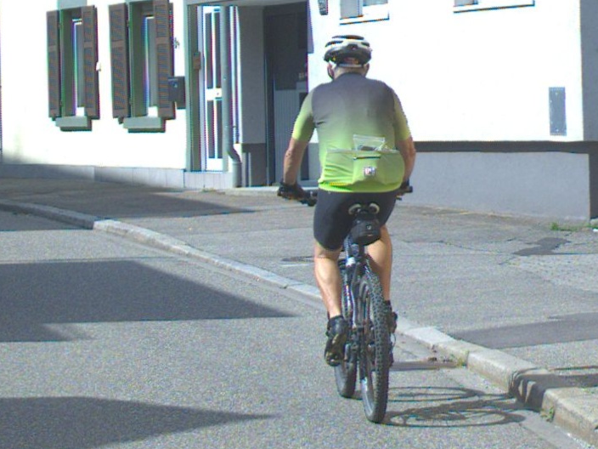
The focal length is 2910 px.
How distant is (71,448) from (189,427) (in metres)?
0.91

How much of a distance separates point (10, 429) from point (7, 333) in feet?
16.4

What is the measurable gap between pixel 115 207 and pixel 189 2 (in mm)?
5307

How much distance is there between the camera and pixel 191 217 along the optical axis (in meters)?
31.1

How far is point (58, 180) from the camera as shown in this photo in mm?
40875

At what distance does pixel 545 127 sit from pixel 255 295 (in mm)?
8102

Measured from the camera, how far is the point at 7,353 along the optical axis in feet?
55.6

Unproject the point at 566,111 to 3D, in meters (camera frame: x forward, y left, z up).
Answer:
(28.33, -2.61, 1.09)

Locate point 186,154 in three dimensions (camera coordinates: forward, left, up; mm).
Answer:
(38570, 1491, 916)

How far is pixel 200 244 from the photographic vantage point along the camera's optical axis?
89.5 ft

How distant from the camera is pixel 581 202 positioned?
28.4 metres

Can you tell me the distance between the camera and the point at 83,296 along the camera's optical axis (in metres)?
21.3

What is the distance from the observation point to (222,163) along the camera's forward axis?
37.6 m

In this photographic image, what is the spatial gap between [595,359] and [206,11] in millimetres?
23277

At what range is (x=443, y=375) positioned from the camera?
15.6 meters

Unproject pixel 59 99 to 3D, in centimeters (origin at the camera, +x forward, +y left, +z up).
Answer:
(4332, 355, 185)

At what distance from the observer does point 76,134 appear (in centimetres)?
4281
